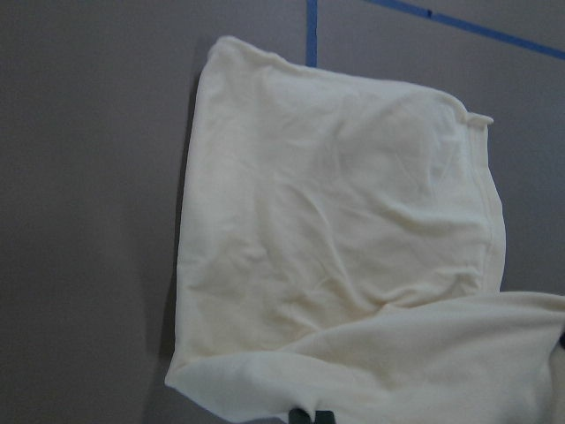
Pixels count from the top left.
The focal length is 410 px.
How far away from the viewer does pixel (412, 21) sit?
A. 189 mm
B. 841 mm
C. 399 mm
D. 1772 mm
C
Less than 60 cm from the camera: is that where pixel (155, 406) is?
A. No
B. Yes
B
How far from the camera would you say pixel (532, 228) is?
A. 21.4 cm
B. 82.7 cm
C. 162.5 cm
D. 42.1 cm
D
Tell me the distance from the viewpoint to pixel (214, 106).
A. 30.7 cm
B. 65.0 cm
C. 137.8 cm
A
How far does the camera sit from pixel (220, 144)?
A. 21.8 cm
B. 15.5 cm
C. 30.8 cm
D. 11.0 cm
C
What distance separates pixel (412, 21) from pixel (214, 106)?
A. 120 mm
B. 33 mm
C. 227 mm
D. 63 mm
C
